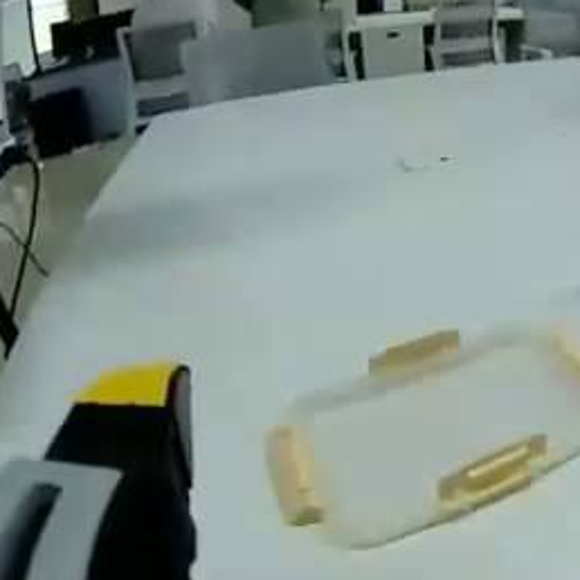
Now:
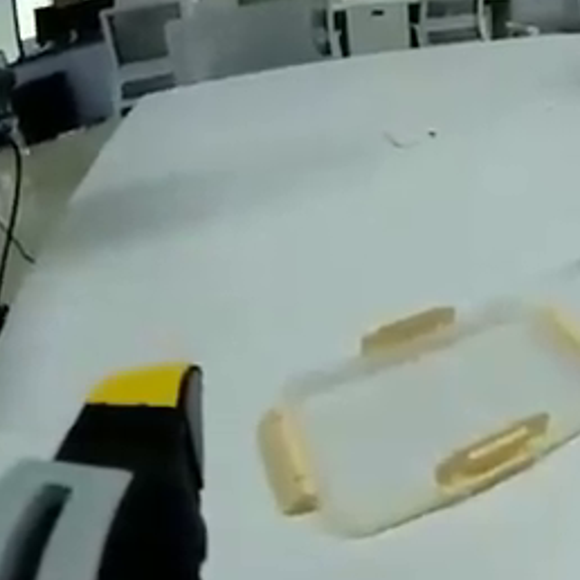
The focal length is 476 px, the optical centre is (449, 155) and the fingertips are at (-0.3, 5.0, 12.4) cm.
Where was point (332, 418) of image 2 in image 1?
[338, 434]
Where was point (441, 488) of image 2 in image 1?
[443, 504]
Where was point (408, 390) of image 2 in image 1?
[413, 409]
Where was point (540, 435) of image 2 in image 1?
[539, 454]
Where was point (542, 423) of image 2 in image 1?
[541, 444]
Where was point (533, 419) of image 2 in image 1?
[533, 439]
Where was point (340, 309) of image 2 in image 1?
[350, 327]
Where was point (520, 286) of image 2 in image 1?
[525, 311]
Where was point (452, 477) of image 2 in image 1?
[454, 493]
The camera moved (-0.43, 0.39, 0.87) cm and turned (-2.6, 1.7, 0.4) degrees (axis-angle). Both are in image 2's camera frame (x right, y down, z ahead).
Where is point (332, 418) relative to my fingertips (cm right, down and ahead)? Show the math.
Match in image 1: (338, 434)
Lens distortion: too large to triangulate
Depth ≈ 23.5 cm
Right of the camera ≈ -6.7 cm
Down from the camera ≈ 15.0 cm
From the fingertips = (right, down, depth) - fingertips = (-6.7, 15.0, 23.5) - (-0.3, 5.0, 12.4) = (-6.4, 10.0, 11.1) cm
Between the fingers? no
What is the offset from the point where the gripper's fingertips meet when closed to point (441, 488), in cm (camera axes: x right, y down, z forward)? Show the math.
Match in image 1: (443, 504)
Lens distortion: too large to triangulate
Depth ≈ 18.6 cm
Right of the camera ≈ -0.4 cm
Down from the camera ≈ 15.9 cm
From the fingertips = (right, down, depth) - fingertips = (-0.4, 15.9, 18.6) - (-0.3, 5.0, 12.4) = (-0.1, 10.9, 6.2) cm
Between the fingers? no
